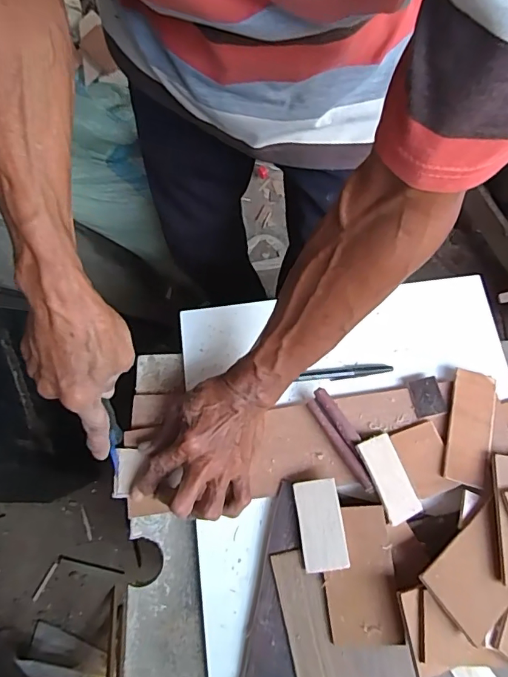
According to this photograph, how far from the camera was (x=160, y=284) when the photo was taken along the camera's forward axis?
115.7 centimetres

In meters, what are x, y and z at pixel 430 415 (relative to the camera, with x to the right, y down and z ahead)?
(0.175, 0.076, 0.470)

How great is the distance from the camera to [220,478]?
42.6 centimetres

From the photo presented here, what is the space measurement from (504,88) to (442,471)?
345 millimetres

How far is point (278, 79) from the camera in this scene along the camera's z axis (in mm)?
408

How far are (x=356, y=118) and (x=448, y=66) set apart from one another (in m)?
0.28

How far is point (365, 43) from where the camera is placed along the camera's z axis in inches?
15.47

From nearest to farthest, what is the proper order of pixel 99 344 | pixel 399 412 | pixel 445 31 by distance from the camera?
pixel 445 31, pixel 99 344, pixel 399 412

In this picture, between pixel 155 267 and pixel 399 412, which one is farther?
pixel 155 267

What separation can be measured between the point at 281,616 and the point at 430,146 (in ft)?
1.29

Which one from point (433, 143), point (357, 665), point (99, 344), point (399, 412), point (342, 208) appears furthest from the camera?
point (399, 412)

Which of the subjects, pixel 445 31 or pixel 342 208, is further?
pixel 342 208

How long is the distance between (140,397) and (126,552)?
61.1 cm

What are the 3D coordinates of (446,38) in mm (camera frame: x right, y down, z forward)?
(82, -128, 201)

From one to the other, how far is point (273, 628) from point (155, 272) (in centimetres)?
88.6

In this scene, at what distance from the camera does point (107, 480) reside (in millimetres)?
1020

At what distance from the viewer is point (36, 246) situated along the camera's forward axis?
0.32 meters

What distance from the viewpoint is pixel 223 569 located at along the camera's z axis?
44.0 cm

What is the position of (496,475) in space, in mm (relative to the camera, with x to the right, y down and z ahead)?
(223, 126, 434)

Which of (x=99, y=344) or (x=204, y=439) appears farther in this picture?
(x=204, y=439)

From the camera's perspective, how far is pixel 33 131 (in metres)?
0.30

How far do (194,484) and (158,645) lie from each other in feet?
0.50

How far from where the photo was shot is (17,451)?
2.220 feet
